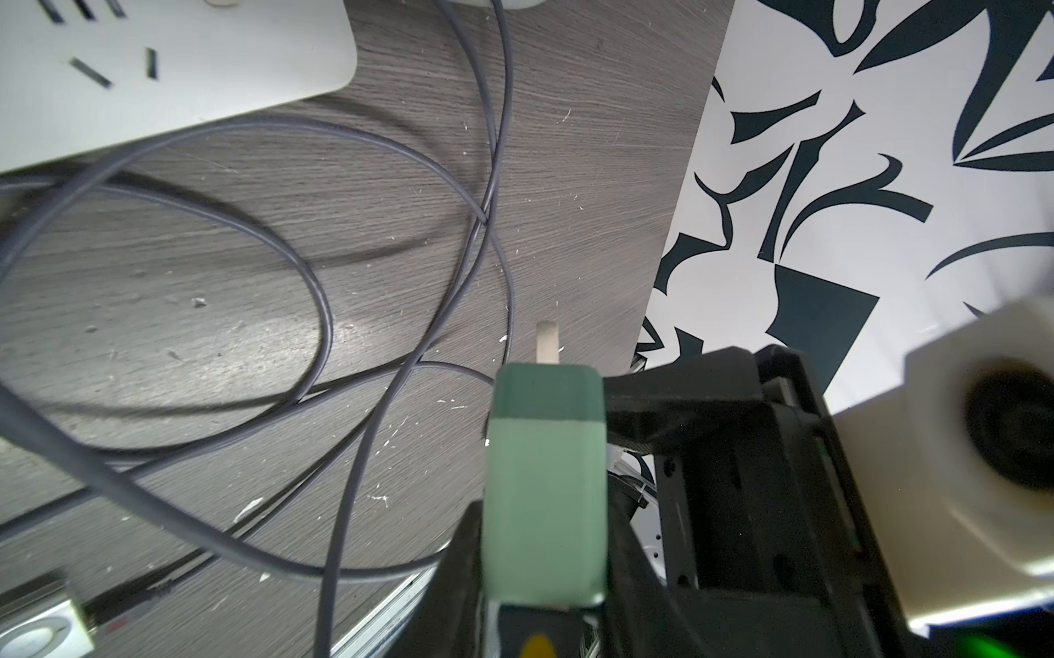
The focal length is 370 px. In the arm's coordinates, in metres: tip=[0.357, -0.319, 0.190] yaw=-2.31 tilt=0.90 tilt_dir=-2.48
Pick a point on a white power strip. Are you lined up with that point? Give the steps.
White power strip: at (115, 72)
Going straight down, the gripper lands at: (270, 298)
Error right in the picture ~ -0.017 m
Error up in the picture ~ 0.091 m
Picture right, in the arm's axes = (cos(yaw), sin(yaw)) = (cos(-2.31), sin(-2.31)) = (-0.674, -0.739)
Picture up, in the arm's axes = (-sin(yaw), cos(yaw)) = (0.739, -0.674)
Move = error right * picture right + error up * picture up = -0.017 * (-0.674, -0.739) + 0.091 * (0.739, -0.674) = (0.079, -0.049) m
New position = tip + move = (0.357, -0.319) + (0.079, -0.049) = (0.436, -0.368) m
Distance to move = sqrt(0.079**2 + (-0.049)**2) = 0.093 m
Lined up (within 0.02 m)? 0.093 >= 0.02, so no
